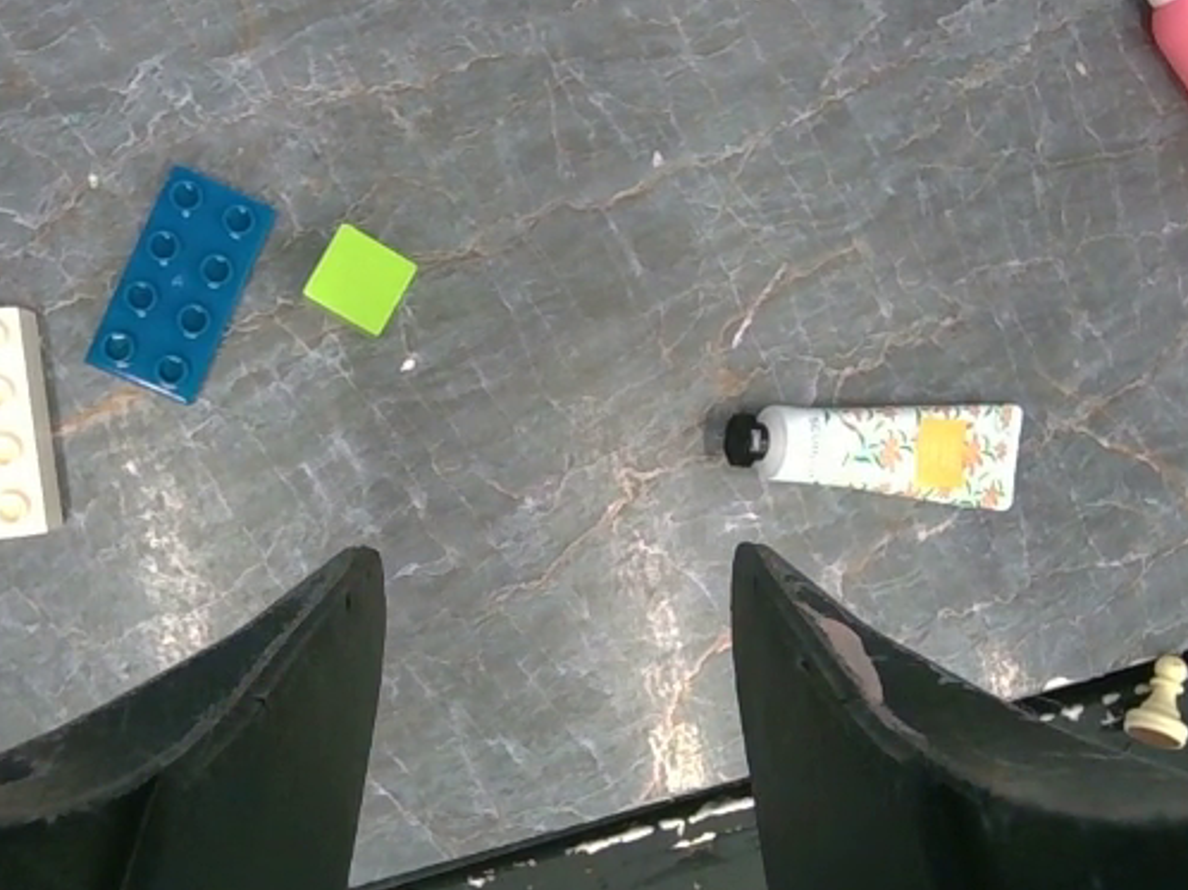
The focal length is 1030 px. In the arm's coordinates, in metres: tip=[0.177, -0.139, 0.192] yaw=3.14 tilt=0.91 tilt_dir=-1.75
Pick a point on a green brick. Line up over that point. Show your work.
Green brick: at (359, 285)
Spot straight below the gripper: (431, 504)
Offset right in the picture ≈ -0.022 m
Offset up in the picture ≈ 0.065 m
Picture right, in the arm's axes = (cos(yaw), sin(yaw)) = (cos(3.14), sin(3.14)) = (-1.000, 0.002)
Picture up, in the arm's axes = (-sin(yaw), cos(yaw)) = (-0.002, -1.000)
Move = offset right × picture right + offset up × picture up = -0.022 × (-1.000, 0.002) + 0.065 × (-0.002, -1.000) = (0.022, -0.065) m
Goal = tip + move = (0.177, -0.139) + (0.022, -0.065) = (0.199, -0.204) m
Length of the move = √(0.022² + (-0.065)²) = 0.069 m
Lined up before the move (within 0.02 m)? 0.069 ≥ 0.02, so no
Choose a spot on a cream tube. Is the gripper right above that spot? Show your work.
Cream tube: at (919, 452)
Spot straight below the gripper: (431, 504)
Offset right in the picture ≈ 0.165 m
Offset up in the picture ≈ 0.014 m
Picture right, in the arm's axes = (cos(yaw), sin(yaw)) = (cos(3.14), sin(3.14)) = (-1.000, 0.002)
Picture up, in the arm's axes = (-sin(yaw), cos(yaw)) = (-0.002, -1.000)
Move = offset right × picture right + offset up × picture up = 0.165 × (-1.000, 0.002) + 0.014 × (-0.002, -1.000) = (-0.165, -0.014) m
Goal = tip + move = (0.177, -0.139) + (-0.165, -0.014) = (0.012, -0.153) m
Length of the move = √((-0.165)² + (-0.014)²) = 0.166 m
Lined up (within 0.02 m)? 0.166 ≥ 0.02, so no
